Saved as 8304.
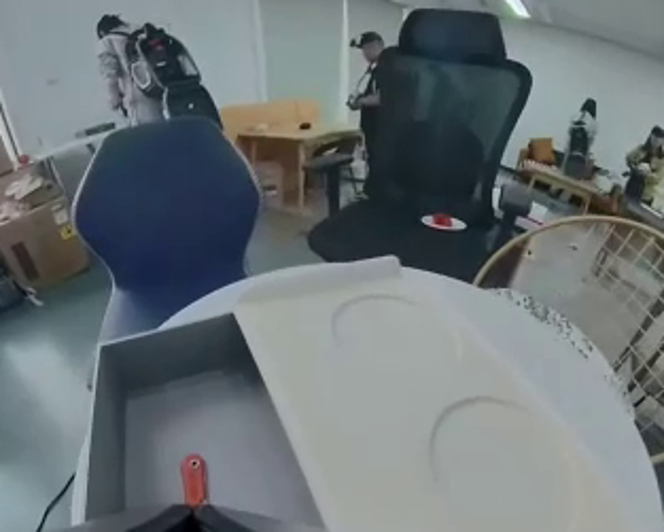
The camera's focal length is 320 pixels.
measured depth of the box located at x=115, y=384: 181mm
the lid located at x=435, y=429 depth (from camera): 156mm
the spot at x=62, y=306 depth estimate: 1269mm
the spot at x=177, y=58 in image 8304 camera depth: 1544mm
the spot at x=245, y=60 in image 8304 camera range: 2927mm
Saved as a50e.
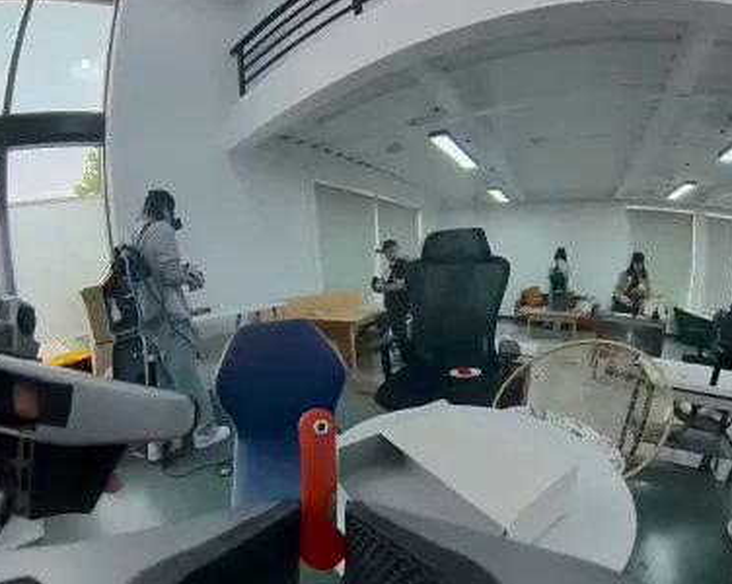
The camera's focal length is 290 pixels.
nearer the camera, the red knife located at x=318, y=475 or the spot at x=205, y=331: The red knife located at x=318, y=475
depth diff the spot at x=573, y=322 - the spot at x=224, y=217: 1969mm
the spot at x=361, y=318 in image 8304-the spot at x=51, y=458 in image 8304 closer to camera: The spot at x=361, y=318 in image 8304
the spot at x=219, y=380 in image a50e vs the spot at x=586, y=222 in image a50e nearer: The spot at x=219, y=380 in image a50e
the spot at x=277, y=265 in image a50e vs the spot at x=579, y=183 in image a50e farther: The spot at x=579, y=183 in image a50e
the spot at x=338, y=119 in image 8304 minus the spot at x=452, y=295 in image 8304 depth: 3897mm
